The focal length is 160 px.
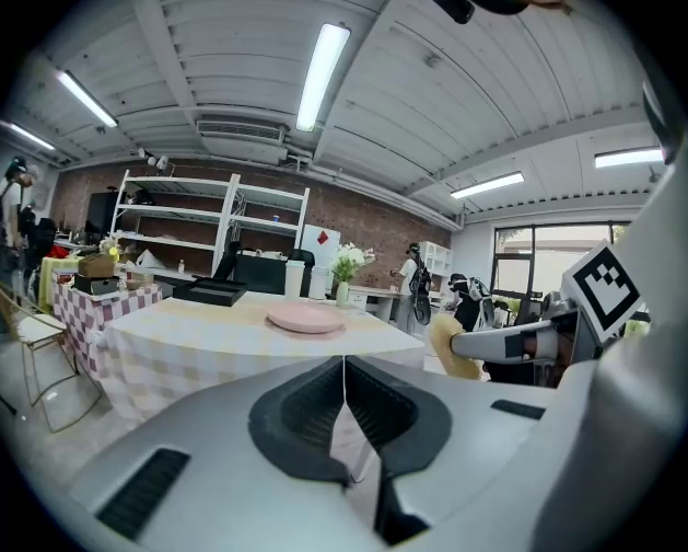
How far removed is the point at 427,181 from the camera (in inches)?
103.25

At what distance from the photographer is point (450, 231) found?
3.995 meters

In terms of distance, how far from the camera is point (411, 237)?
352.3 centimetres

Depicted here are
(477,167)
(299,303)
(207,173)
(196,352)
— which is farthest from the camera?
(207,173)

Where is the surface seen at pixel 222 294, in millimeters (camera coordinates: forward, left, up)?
(599, 509, -76)

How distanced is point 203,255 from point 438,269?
179.20 inches

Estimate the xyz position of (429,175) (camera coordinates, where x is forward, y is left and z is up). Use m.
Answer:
(2.353, -1.436, 1.684)

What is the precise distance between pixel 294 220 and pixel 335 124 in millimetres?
1575

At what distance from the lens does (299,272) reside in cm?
73.5

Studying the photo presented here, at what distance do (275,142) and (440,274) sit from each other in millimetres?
4116

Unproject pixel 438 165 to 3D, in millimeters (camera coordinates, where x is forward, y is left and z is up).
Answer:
(2227, -1561, 1823)

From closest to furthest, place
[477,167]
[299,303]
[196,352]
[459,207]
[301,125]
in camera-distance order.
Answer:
1. [196,352]
2. [299,303]
3. [301,125]
4. [477,167]
5. [459,207]

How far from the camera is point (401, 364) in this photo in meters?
0.403

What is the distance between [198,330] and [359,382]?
1.297 feet

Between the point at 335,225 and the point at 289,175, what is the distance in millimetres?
1202

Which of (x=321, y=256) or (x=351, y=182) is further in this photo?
(x=351, y=182)

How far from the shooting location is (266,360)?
0.275 metres

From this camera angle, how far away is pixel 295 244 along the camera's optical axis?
2.062 meters

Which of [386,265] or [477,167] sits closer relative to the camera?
[477,167]

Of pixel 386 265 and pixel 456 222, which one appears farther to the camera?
pixel 456 222

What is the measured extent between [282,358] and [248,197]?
2.640 metres

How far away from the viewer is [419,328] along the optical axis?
2.627m

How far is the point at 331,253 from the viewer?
90.63 inches
